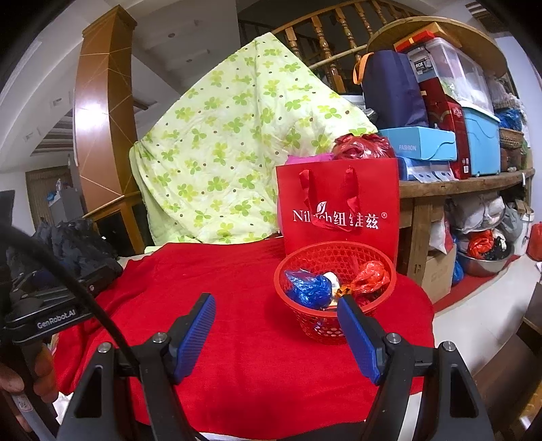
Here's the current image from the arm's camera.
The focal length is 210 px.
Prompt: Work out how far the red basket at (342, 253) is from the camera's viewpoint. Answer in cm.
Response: Around 48.7 centimetres.

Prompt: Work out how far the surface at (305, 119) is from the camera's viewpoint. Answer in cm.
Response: Around 78.3 centimetres.

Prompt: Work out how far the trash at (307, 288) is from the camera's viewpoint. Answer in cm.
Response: Around 34.6 centimetres.

